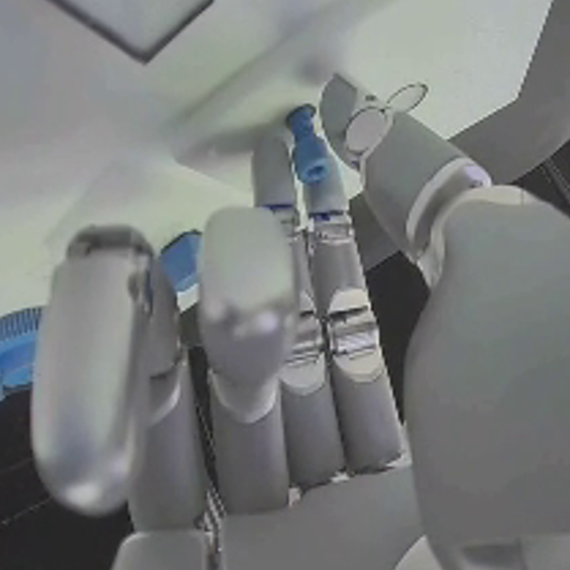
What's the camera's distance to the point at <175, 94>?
About 10.4 cm
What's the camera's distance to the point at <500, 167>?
About 40.1 cm
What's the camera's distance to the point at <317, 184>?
About 13.2 cm
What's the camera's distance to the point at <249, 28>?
About 9.1 cm
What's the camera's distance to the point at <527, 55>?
About 16.0 cm
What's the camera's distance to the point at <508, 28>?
About 13.0 cm
